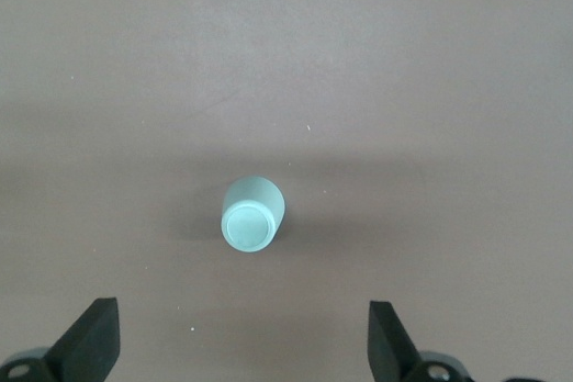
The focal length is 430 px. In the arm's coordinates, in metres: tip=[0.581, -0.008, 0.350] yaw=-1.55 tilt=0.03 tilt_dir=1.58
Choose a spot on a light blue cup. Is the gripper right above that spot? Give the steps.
Light blue cup: pixel (255, 204)
Going straight down, the gripper lands at: (272, 172)
Error right in the image ≈ -0.015 m
Error up in the image ≈ -0.021 m
Image right, in the arm's axes = (cos(yaw), sin(yaw)) = (cos(-1.55), sin(-1.55)) = (0.021, -1.000)
Image up, in the arm's axes = (-sin(yaw), cos(yaw)) = (1.000, 0.021)
Move = error right × image right + error up × image up = -0.015 × (0.021, -1.000) + (-0.021) × (1.000, 0.021) = (-0.021, 0.015) m
Goal = tip + move = (0.581, -0.008) + (-0.021, 0.015) = (0.560, 0.007) m
Length of the move = √((-0.021)² + 0.015²) = 0.026 m
Lined up (within 0.02 m)? 0.026 ≥ 0.02, so no
